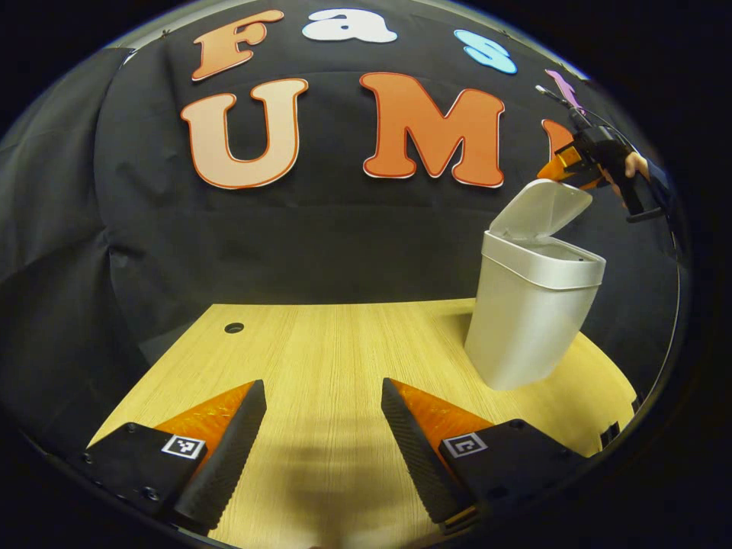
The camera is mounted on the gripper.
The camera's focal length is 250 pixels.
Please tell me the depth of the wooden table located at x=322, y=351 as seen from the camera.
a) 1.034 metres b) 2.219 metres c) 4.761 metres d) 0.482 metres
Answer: d) 0.482 metres
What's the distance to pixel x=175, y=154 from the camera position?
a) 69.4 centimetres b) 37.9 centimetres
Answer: b) 37.9 centimetres
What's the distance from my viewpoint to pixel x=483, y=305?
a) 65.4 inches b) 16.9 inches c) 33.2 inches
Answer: b) 16.9 inches
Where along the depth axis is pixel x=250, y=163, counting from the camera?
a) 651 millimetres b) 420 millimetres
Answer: b) 420 millimetres
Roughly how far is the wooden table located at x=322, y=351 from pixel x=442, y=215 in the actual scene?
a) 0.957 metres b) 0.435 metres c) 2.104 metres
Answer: b) 0.435 metres
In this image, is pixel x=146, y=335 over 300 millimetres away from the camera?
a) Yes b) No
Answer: a) Yes
